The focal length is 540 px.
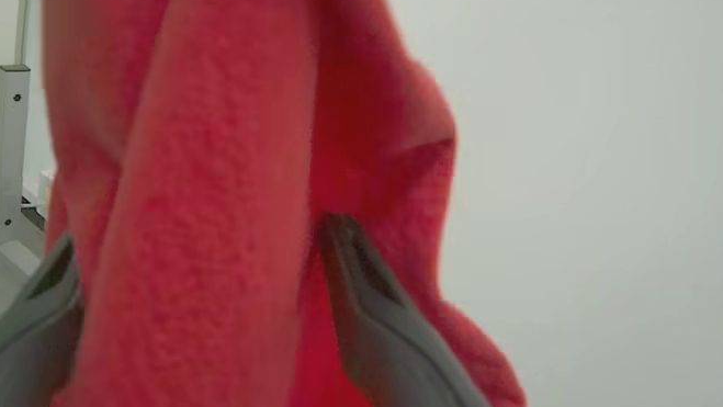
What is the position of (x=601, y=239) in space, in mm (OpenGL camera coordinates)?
(209, -32, -543)

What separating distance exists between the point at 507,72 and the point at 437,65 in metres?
0.065

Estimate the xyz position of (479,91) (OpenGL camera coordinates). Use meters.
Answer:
(0.111, 0.111, -0.566)

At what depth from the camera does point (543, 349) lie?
1.929 feet

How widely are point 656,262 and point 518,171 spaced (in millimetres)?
135

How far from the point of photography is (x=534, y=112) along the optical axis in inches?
21.53

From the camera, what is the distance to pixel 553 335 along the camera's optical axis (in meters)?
0.582

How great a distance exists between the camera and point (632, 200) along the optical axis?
0.525 metres

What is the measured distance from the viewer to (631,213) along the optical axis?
0.528m

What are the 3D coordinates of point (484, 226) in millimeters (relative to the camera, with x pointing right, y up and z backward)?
(120, -23, -592)

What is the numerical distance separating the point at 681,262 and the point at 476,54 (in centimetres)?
25.2

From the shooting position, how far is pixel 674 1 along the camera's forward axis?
1.573 ft

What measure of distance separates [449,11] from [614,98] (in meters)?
0.169

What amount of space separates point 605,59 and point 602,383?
0.980ft

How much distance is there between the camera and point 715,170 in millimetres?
492

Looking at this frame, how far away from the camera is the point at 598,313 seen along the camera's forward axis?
558 mm

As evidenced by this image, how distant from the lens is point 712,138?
0.488 metres

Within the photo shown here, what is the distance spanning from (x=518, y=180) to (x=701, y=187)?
5.49 inches
